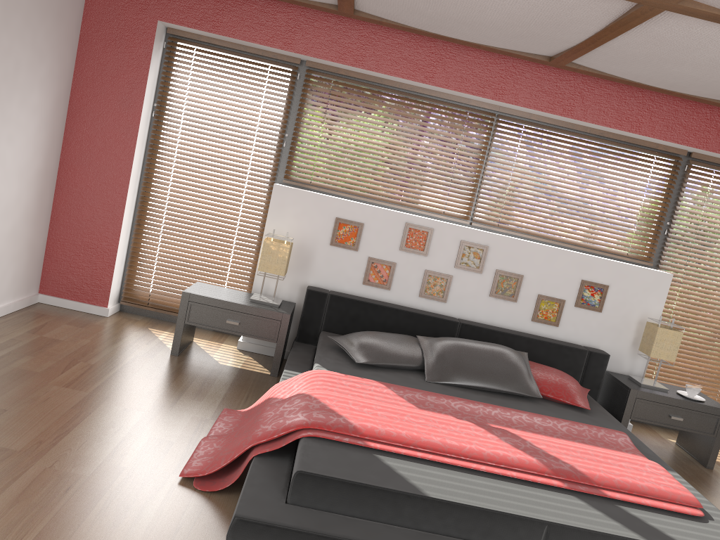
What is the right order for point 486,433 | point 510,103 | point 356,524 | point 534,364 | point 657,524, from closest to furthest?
point 356,524 → point 657,524 → point 486,433 → point 534,364 → point 510,103

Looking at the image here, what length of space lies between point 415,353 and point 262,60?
2.35m

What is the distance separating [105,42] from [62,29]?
0.30 meters

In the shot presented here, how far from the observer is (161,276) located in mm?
4719

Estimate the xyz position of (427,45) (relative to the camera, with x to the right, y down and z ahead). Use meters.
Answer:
(0.47, -1.55, 4.29)

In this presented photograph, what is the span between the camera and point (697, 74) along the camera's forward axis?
3.43m

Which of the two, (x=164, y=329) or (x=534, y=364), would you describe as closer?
(x=534, y=364)

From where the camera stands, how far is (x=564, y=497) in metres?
2.45

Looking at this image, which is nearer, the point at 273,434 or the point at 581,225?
the point at 273,434

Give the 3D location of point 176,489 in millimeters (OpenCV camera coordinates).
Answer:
(-722, 866, 2457)

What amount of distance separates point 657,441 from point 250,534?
3.57 m

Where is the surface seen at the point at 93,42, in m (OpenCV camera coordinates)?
(-1.82, -1.55, 4.25)

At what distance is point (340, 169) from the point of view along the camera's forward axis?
457 centimetres

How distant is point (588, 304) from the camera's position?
4.46 metres

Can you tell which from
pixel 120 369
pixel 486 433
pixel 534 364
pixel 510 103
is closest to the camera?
pixel 486 433

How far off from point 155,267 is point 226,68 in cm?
156

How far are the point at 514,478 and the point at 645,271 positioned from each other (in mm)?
2515

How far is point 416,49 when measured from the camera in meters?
4.29

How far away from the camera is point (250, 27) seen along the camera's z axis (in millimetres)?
4253

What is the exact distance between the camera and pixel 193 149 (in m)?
4.54

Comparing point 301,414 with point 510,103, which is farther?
point 510,103

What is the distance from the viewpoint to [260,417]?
109 inches

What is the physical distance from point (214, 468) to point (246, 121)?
108 inches
